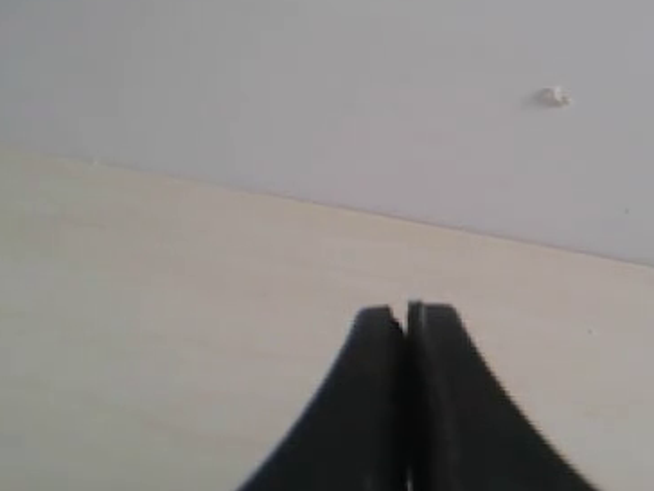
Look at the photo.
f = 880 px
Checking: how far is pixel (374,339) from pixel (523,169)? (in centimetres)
58.2 cm
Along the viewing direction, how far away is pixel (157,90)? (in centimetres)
66.4 cm
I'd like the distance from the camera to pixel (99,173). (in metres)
0.695 m
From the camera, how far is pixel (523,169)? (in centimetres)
66.6 cm
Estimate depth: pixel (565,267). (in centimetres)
68.3 cm
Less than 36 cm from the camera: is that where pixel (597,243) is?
No
